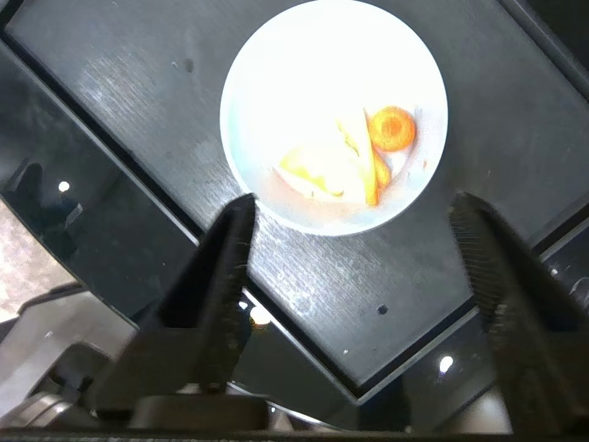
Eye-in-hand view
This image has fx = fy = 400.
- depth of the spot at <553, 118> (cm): 24
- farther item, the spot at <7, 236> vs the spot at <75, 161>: spot at <7, 236>
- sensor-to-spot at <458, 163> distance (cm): 25
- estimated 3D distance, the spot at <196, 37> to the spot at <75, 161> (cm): 13
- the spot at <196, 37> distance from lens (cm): 27
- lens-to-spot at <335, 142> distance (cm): 25
